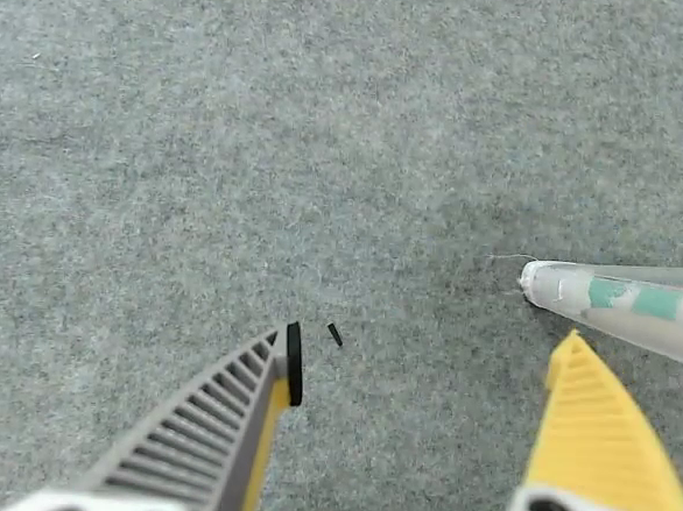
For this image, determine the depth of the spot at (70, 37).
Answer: 26.7 cm or so.
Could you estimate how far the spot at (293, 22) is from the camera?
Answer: Depth: 29.3 cm.
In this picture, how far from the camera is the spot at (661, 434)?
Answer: About 28.5 cm from the camera.
